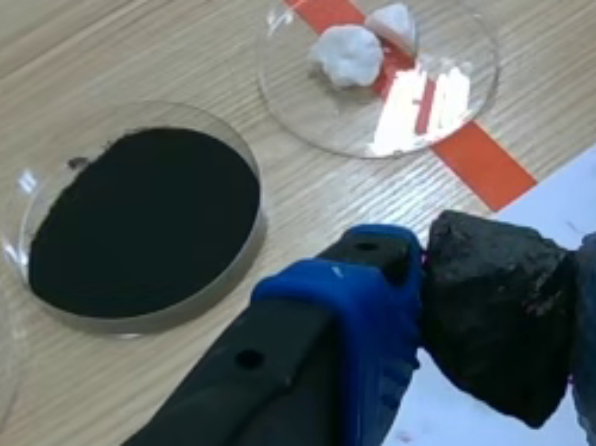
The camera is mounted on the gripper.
Q1. Would a finger opening of 1.2 cm be too small for the dark mineral seen at (497, 296)? Format: JSON
A1. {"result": true}

Q2. what sideways direction should the dark mineral seen at (497, 296) move in to be centred in the image horizontally? Format: JSON
A2. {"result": "left"}

